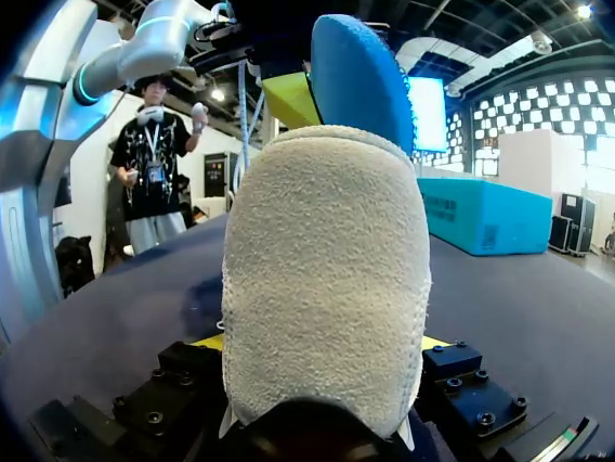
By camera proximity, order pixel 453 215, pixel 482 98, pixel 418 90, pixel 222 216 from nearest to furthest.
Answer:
pixel 453 215, pixel 222 216, pixel 418 90, pixel 482 98

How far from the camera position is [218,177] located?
4338 millimetres

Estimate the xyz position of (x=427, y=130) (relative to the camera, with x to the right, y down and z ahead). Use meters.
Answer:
(0.870, -0.765, 1.412)

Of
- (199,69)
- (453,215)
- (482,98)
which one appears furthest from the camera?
(482,98)

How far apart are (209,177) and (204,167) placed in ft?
0.966

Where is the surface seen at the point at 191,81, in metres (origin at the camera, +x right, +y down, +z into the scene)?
(-2.619, -3.347, 3.791)

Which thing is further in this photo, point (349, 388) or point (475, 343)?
point (475, 343)

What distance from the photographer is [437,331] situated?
0.506 feet

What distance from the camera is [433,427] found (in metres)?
0.071

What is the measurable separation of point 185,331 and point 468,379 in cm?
19.4

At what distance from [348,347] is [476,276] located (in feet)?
1.023

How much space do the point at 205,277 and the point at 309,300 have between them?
26.0 centimetres

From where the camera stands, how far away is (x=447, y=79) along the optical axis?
408.0 centimetres

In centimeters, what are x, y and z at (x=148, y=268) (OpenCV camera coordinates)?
(-25.0, 5.3, 29.1)

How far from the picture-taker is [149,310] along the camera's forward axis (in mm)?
182

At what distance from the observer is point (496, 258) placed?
316mm

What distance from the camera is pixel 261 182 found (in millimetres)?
59

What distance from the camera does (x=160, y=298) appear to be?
20.8cm

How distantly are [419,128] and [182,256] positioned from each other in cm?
171.8

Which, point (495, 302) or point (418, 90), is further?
point (418, 90)

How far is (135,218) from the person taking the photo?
3.349 ft

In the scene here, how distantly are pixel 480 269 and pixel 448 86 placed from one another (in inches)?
258.67

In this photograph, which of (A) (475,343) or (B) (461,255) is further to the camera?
(B) (461,255)
